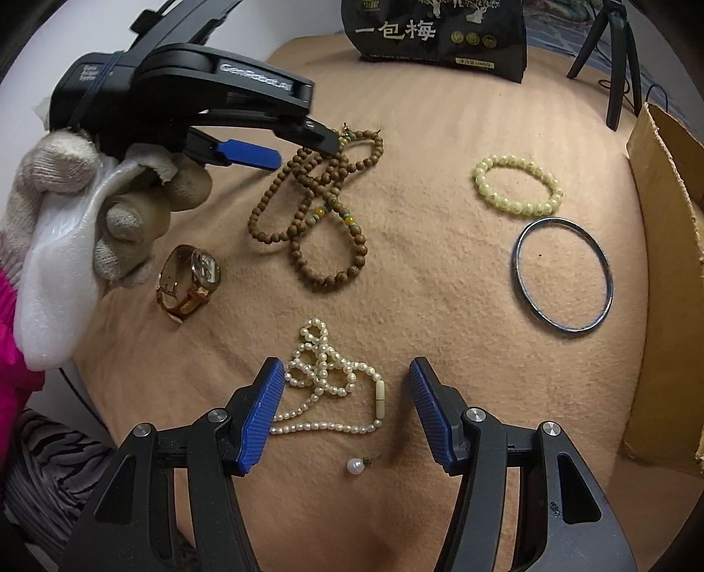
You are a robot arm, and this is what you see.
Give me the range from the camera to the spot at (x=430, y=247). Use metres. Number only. 0.143
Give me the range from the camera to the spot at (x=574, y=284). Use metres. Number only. 0.109
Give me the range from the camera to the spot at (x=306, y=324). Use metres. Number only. 0.148
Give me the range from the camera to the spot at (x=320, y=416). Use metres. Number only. 0.127
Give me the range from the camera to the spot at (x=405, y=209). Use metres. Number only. 0.157
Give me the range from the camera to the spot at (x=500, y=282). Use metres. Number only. 0.123
